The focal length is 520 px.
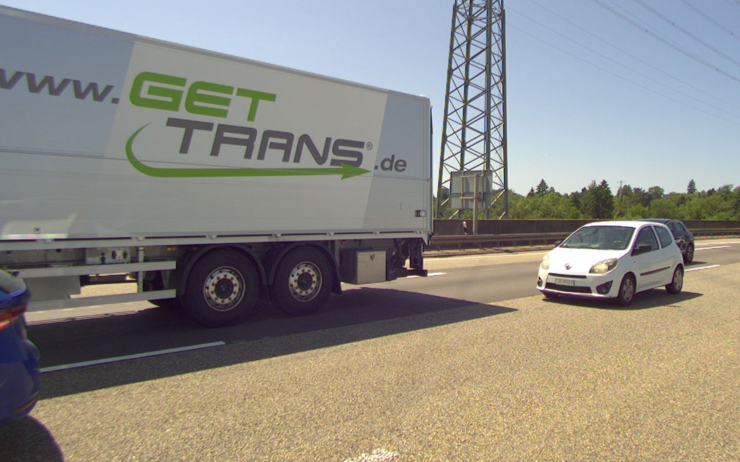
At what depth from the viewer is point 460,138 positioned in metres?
64.4

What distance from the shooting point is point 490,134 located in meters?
57.1

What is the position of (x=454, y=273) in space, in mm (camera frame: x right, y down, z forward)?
(2310, 1121, 14099)

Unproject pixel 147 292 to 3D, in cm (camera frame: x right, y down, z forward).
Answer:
(-328, 88, 783)

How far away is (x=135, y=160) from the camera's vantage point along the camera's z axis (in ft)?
21.0

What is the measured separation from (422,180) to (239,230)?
3.66 metres

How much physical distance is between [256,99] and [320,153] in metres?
1.25

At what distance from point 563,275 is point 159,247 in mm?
6704

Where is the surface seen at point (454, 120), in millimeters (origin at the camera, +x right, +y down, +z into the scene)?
(9754, -12275, 59265)

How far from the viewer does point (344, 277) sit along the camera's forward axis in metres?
9.03

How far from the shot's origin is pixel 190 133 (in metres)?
6.78

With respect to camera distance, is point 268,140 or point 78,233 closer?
point 78,233

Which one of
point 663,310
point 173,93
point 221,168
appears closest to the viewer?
point 173,93

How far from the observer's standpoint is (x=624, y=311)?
828 cm

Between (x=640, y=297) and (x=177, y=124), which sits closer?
(x=177, y=124)

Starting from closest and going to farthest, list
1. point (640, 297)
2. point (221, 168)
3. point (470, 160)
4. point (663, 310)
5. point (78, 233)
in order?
point (78, 233) → point (221, 168) → point (663, 310) → point (640, 297) → point (470, 160)

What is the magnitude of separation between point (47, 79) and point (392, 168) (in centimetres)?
510

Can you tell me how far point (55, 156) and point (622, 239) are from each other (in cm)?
921

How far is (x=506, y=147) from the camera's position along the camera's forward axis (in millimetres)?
61634

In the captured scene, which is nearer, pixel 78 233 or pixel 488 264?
pixel 78 233

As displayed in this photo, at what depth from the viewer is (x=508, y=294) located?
10225 millimetres

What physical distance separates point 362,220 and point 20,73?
16.2 feet

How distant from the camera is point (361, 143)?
28.1ft
